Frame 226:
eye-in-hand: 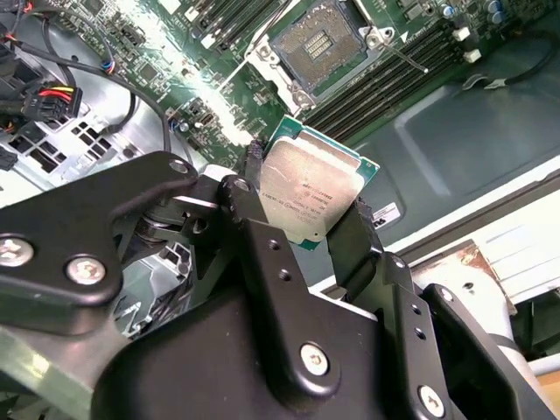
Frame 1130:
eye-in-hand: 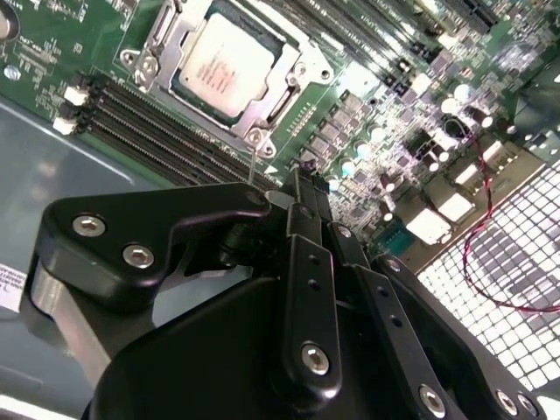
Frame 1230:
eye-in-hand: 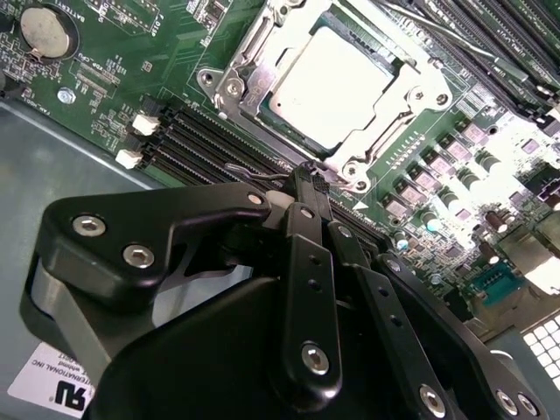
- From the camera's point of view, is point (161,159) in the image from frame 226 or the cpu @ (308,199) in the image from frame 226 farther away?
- The cpu @ (308,199) in the image from frame 226 is the farther one.
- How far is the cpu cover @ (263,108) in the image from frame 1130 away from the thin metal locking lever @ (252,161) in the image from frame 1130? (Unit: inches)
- About 1.4 in.
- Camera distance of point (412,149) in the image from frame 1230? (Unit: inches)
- 6.8 in, roughly.
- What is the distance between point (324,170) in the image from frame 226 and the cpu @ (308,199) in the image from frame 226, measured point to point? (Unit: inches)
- They're about 0.6 in apart.
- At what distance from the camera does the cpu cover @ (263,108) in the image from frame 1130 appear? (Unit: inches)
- I'd say 7.8 in.
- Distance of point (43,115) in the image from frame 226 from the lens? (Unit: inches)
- Close to 8.6 in.
